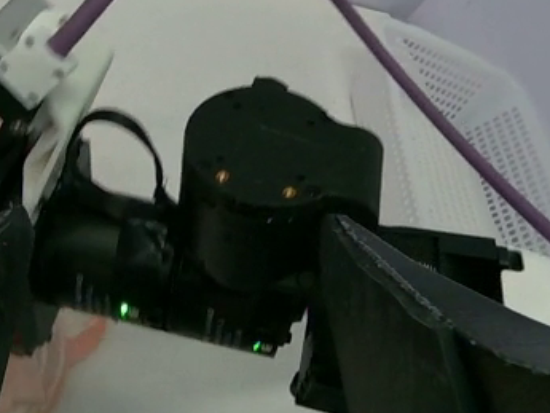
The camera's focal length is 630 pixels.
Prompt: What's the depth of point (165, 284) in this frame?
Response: ~25.7 cm

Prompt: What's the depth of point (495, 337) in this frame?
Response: ~8.1 cm

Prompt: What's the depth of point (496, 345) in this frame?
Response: ~7.8 cm

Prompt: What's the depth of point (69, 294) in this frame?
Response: ~26.1 cm

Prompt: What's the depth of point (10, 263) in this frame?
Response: ~13.1 cm

